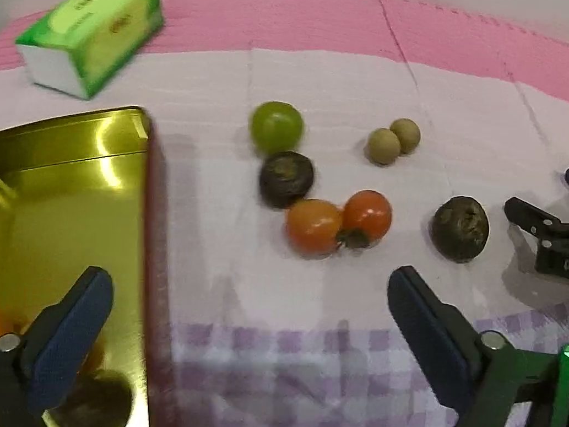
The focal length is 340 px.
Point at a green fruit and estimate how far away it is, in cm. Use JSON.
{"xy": [276, 126], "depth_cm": 21.9}
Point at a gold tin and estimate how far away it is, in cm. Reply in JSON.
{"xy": [32, 216], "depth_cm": 21.3}
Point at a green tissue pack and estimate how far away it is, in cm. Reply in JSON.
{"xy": [93, 34], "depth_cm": 25.6}
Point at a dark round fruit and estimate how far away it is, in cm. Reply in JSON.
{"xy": [98, 401], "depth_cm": 14.5}
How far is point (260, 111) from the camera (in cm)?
22.4
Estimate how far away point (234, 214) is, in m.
0.214
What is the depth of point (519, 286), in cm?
17.1
